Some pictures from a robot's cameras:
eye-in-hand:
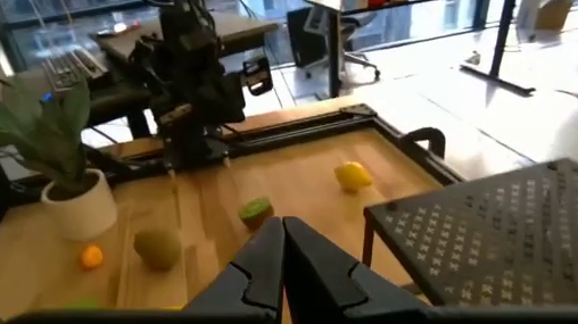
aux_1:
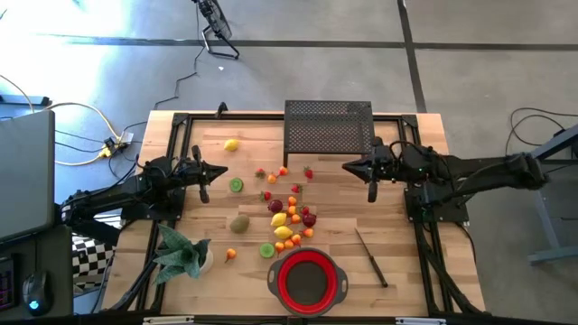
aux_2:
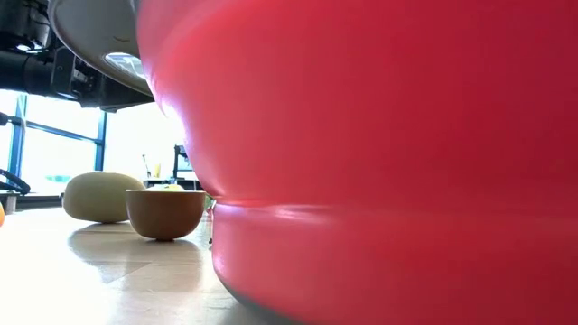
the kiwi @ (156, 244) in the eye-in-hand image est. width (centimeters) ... 6
